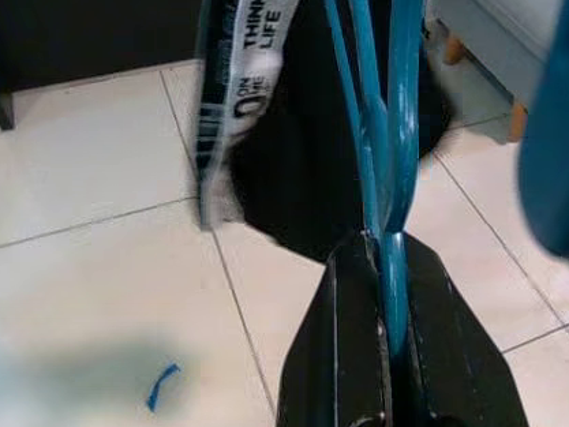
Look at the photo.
Prompt: How far does the spot at pixel 553,351 lie from the point of view of this shot, in cm? Round it. Reply in plain English.
Response: The spot at pixel 553,351 sits about 90 centimetres away.

Prompt: What's the camera's distance to the spot at pixel 476,332, in cm? Round it. Reply in plain English.
Response: That's 8 centimetres.

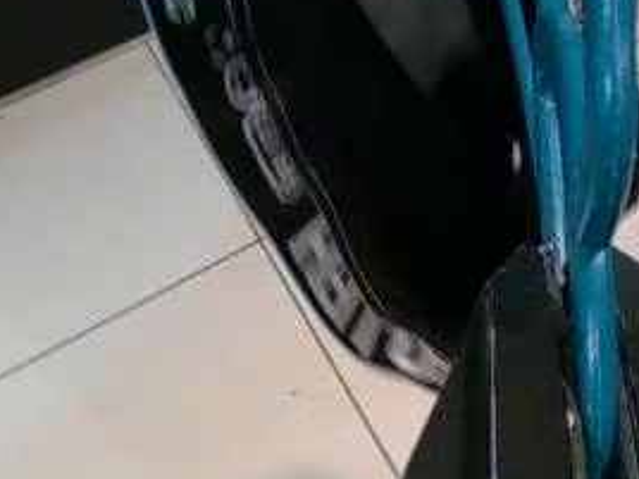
Prompt: How far does the spot at pixel 585,382 lie from the point of view of this shot, in cm? Round it. Reply in plain English.
Response: The spot at pixel 585,382 sits about 7 centimetres away.

Prompt: What's the camera's distance to the spot at pixel 611,106, in cm? Round it. Reply in plain English.
Response: That's 8 centimetres.

